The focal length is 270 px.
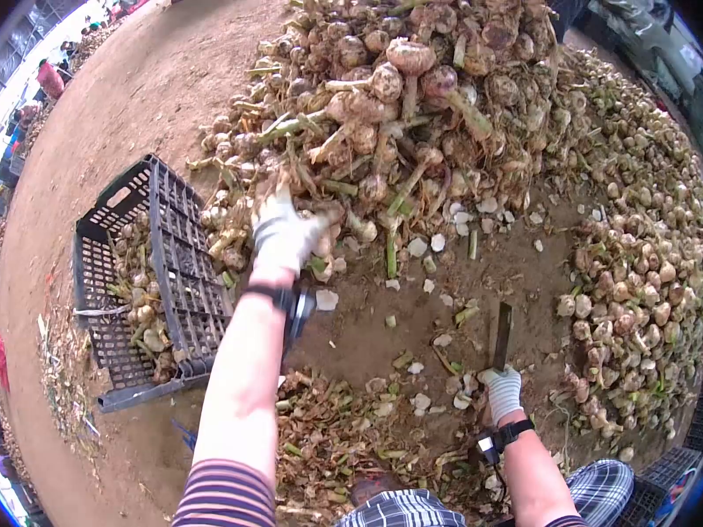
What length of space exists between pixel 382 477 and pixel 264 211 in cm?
54.0

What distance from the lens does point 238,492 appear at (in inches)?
5.66

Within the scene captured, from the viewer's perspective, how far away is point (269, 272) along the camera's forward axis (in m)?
0.322

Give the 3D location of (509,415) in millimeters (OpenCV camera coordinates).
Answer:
(269, 254, 347)

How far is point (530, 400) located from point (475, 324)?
0.232 metres

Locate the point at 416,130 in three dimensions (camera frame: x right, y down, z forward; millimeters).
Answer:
(114, -233, 425)

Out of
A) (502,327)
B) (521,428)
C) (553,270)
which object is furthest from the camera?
(553,270)

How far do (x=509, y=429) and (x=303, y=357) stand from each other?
40.4 cm

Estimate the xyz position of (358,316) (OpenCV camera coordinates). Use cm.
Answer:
(1.4, 10.1, 51.4)

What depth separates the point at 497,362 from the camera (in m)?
0.440

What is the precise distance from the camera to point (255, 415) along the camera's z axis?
0.780 ft

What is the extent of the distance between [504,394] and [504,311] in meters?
0.153

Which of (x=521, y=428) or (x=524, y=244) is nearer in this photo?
(x=521, y=428)

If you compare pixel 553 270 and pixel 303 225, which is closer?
pixel 303 225

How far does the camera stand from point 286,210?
35.8 cm

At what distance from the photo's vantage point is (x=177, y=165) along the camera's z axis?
2.100ft

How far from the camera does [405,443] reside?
44.8cm

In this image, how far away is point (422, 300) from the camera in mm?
506

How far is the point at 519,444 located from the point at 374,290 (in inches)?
15.29

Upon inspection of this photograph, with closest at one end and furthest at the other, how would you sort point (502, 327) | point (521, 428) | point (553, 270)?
point (521, 428)
point (502, 327)
point (553, 270)

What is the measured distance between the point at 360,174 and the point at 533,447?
52.3 centimetres

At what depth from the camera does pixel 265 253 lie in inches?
13.41

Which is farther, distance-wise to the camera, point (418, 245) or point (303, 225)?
point (418, 245)
